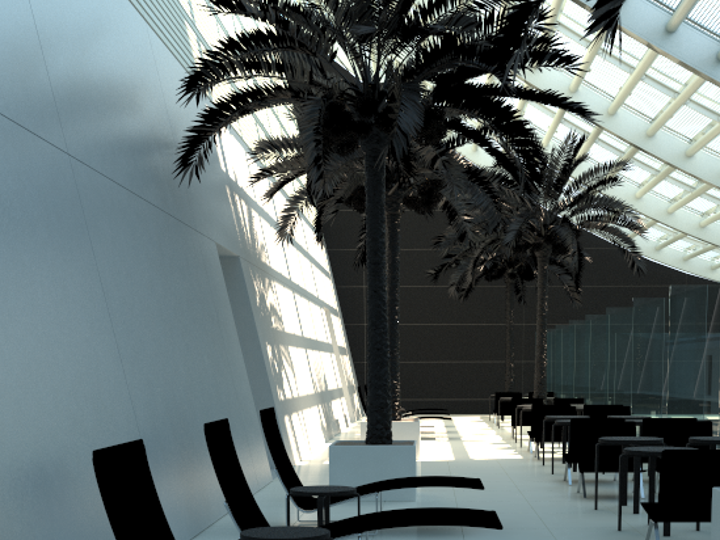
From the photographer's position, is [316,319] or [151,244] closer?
[151,244]

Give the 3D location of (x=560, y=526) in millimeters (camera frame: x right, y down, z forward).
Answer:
(1931, 2431, 10724)

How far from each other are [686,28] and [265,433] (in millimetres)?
12422

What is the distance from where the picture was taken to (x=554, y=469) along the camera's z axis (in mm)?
16888

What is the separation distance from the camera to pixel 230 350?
1472 centimetres

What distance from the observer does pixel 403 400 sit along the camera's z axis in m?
38.1

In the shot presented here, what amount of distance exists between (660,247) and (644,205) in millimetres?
5620

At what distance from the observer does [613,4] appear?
6933 millimetres

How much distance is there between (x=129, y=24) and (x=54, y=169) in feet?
16.5

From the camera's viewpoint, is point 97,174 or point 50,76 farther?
point 97,174

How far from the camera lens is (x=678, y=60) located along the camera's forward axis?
19.7 meters

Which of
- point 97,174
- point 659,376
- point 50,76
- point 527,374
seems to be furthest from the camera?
point 527,374

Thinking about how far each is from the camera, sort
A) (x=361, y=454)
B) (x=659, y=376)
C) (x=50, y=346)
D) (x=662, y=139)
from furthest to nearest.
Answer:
(x=662, y=139) > (x=659, y=376) > (x=361, y=454) > (x=50, y=346)

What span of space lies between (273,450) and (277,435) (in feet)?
1.78

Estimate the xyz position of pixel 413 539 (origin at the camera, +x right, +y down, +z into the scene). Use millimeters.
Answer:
(471, 2371, 9961)

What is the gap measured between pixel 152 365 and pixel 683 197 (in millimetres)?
21830

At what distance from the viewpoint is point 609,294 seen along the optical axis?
3796 centimetres

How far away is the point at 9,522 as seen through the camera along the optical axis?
20.3 feet

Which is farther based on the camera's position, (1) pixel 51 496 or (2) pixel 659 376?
(2) pixel 659 376

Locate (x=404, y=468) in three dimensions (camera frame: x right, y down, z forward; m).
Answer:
(0.50, 2.24, 12.94)

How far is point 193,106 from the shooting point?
16921 mm

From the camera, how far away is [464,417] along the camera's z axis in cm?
3575

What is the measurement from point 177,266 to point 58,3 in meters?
3.14
